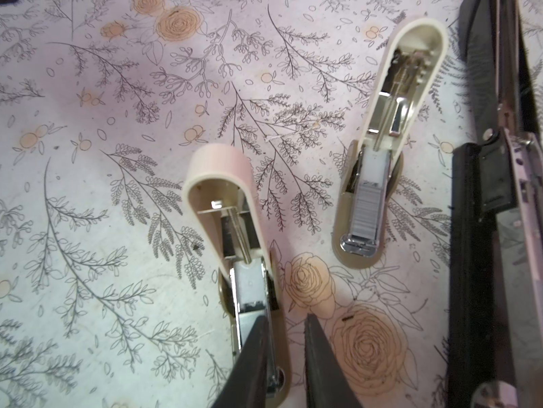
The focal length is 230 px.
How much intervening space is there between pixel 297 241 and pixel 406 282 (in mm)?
63

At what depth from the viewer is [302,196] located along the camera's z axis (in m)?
0.142

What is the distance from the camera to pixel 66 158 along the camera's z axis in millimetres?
165

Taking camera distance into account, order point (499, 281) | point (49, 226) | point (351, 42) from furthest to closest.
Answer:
point (351, 42) > point (49, 226) > point (499, 281)

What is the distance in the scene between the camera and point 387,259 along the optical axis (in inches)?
4.96

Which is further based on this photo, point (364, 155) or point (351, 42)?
point (351, 42)

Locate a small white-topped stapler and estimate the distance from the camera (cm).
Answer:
[226,197], 7.9 cm

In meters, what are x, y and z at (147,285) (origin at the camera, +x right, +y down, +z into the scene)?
(-0.069, 0.042, 0.134)

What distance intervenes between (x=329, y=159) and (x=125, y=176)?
0.442 ft

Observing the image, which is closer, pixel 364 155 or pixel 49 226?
pixel 364 155

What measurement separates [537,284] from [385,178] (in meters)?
0.072

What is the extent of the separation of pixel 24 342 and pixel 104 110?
14.0 centimetres

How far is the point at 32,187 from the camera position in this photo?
0.160m

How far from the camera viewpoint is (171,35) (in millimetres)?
194

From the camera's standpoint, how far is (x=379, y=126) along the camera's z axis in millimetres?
113

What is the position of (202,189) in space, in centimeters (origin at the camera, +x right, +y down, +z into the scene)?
(-2.2, -0.5, 7.4)

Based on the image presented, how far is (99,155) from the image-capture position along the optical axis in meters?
0.163

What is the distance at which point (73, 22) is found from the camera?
0.681ft
